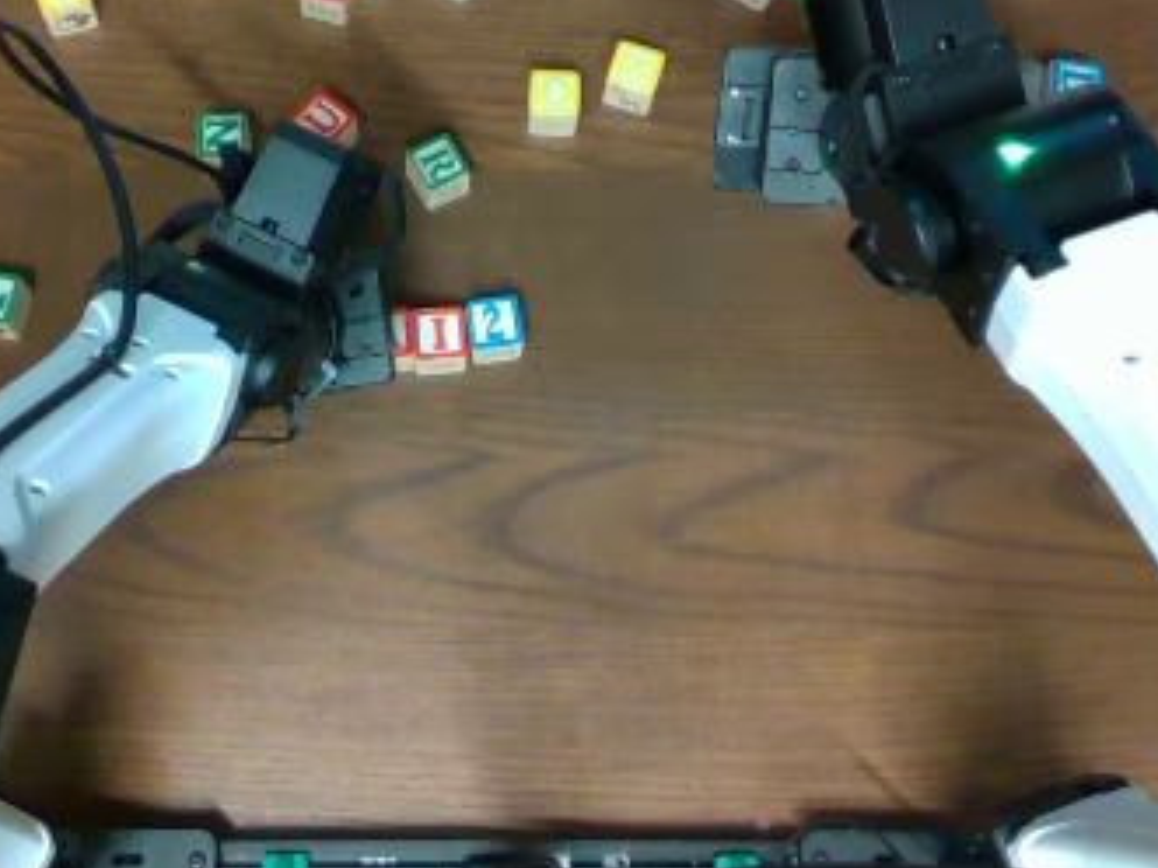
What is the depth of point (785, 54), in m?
0.697
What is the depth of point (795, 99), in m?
0.695
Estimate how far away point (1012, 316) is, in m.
0.511
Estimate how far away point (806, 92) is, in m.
0.694
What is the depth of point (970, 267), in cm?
52.4
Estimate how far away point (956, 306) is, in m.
0.545
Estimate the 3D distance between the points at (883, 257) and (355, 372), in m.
0.327
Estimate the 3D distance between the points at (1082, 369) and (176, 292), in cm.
33.3
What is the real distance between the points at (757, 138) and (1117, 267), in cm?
24.4
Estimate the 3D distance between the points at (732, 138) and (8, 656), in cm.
40.7
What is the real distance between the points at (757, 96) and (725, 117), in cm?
1.7
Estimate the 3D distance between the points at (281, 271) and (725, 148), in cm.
21.0
